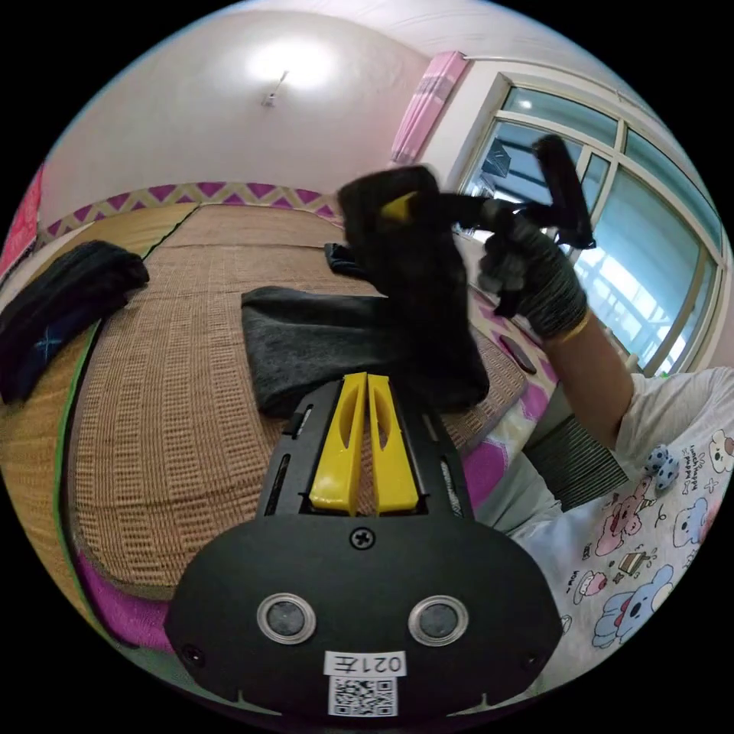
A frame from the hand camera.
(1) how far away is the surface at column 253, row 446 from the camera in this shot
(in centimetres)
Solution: 21.9 cm
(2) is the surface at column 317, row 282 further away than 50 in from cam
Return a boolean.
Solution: false
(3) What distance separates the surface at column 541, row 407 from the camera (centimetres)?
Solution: 54.5 cm
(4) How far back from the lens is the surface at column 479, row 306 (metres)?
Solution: 1.087 m
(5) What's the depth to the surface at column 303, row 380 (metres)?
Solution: 0.258 m
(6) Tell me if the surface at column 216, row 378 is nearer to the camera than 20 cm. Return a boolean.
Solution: false
